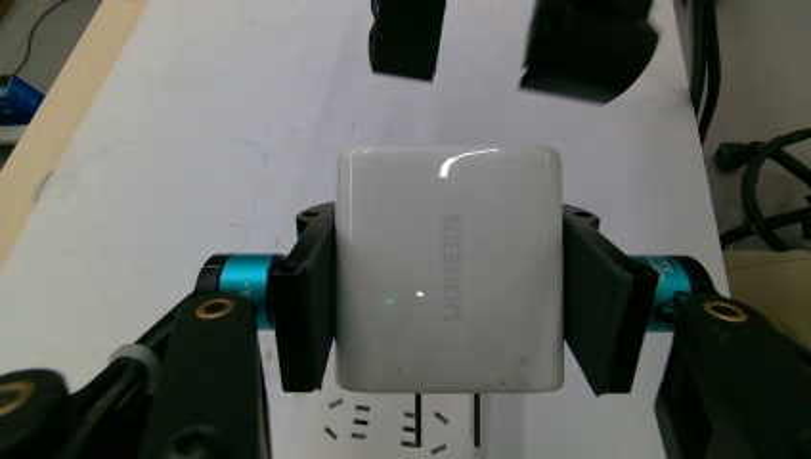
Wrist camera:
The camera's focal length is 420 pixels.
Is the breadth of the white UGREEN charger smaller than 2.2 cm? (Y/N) N
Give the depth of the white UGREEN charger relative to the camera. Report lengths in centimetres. 7.4 cm
